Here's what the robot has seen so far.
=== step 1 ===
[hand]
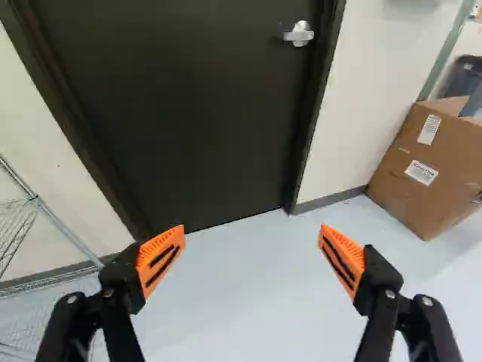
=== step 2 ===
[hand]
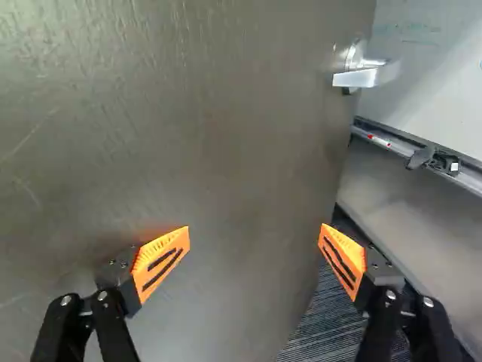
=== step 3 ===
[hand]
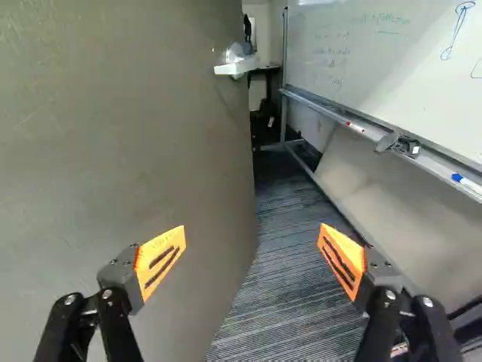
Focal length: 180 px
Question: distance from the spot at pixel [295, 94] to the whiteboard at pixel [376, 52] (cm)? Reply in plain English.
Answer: A straight line from the spot at pixel [295, 94] to the whiteboard at pixel [376, 52] would be 77.5 centimeters long.

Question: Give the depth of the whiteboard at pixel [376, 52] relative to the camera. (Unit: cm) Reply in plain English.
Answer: The image puts the whiteboard at pixel [376, 52] at a depth of 75.1 centimeters.

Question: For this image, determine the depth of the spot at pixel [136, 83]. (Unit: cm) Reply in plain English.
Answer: The spot at pixel [136, 83] has a depth from the camera of 24.0 centimeters.

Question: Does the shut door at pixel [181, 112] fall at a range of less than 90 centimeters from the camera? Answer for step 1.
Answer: Yes.

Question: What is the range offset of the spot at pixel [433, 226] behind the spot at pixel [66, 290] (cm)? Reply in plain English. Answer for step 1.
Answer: Along the optical axis, the spot at pixel [433, 226] lies beyond the spot at pixel [66, 290] by 15.6 centimeters.

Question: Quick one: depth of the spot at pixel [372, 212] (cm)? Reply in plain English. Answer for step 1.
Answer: The depth of the spot at pixel [372, 212] is 131.9 centimeters.

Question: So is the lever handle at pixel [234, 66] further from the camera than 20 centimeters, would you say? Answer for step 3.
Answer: Yes.

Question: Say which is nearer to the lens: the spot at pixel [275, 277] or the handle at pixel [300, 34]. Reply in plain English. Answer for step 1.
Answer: In the depth comparison of the spot at pixel [275, 277] and the handle at pixel [300, 34], the closer one is the handle at pixel [300, 34].

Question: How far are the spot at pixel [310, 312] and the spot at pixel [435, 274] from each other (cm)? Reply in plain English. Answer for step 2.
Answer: The vector from the spot at pixel [310, 312] to the spot at pixel [435, 274] has a length of 60.4 centimeters.

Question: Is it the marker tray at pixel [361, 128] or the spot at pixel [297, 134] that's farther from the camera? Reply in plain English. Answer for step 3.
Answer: Comparing how far the marker tray at pixel [361, 128] and the spot at pixel [297, 134] are from the camera, the farther is the spot at pixel [297, 134].

